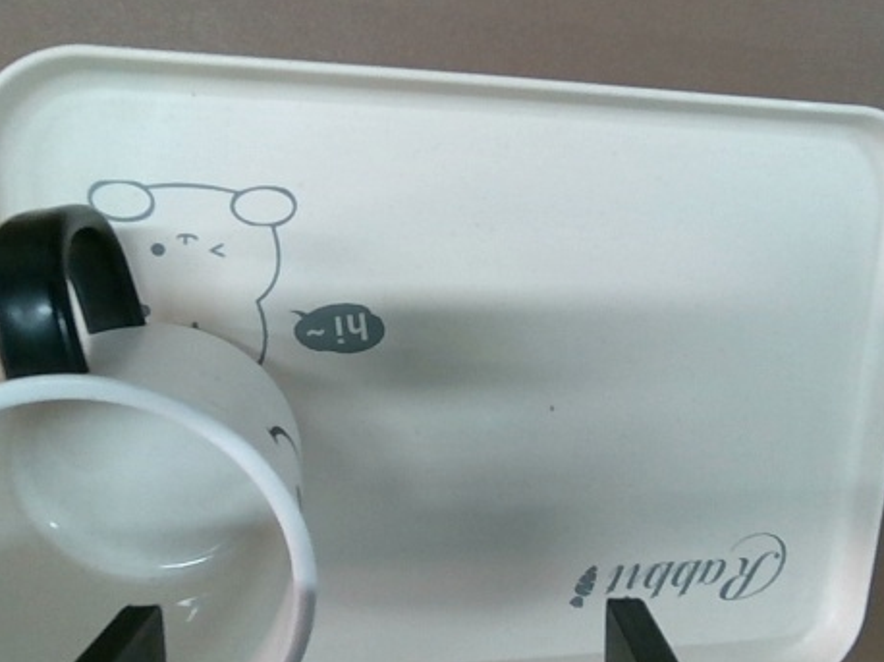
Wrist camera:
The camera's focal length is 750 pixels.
In a left-right mirrored copy of this photo, which side shows the cream tray at (587, 290), right or left?
=> left
A person stands in front of the camera, facing it. Which of their hands, left or right, is farther from the white cup?
=> left
Should a rope on the cream tray at (587, 290) be pulled leftwards to centre it in the frame?
=> yes
